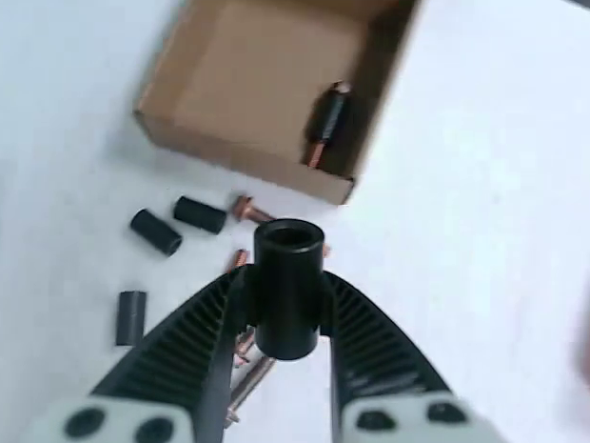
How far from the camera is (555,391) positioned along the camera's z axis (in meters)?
0.282

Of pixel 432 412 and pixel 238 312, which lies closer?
pixel 432 412

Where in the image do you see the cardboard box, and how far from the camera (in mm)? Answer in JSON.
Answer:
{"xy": [245, 150], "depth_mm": 272}

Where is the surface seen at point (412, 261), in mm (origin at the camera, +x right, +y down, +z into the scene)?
(83, 28, 302)

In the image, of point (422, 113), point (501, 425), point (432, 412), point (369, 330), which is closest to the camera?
point (432, 412)

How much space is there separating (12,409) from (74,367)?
45mm

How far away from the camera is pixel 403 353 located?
3.75 inches

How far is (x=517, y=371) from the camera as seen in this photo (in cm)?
28.5

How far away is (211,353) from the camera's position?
0.311 ft

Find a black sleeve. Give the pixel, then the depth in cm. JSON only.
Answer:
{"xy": [291, 294], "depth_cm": 12.3}

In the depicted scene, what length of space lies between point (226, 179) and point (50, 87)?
6.03 inches

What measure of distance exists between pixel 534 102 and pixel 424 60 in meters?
0.090

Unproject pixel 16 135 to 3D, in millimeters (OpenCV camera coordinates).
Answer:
(-205, -63, 320)

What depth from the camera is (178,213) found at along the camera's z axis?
0.294 metres

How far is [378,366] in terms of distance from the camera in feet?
0.301

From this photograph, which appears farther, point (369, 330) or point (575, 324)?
point (575, 324)

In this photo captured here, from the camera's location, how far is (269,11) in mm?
340

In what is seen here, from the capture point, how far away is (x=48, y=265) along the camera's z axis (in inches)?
11.75

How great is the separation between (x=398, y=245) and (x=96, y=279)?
21.0 cm
